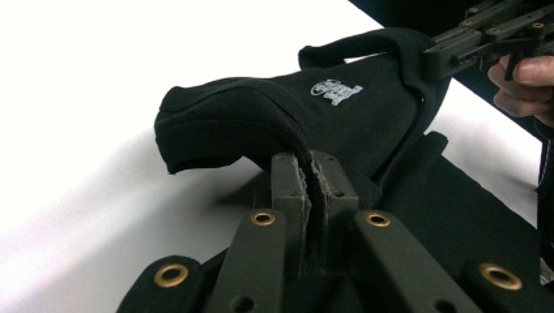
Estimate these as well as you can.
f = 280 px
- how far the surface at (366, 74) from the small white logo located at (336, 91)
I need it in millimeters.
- 32 mm
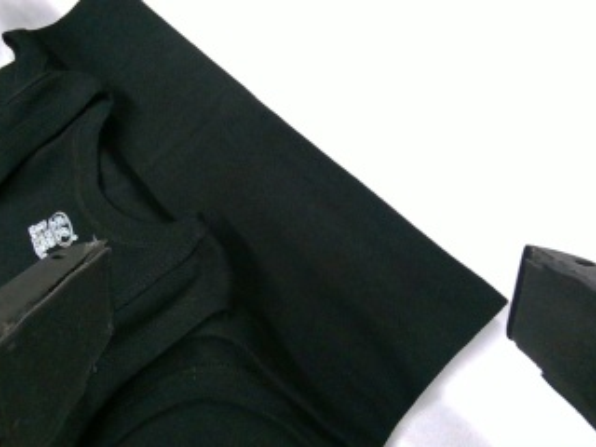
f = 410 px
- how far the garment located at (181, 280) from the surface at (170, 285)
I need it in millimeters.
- 6 mm
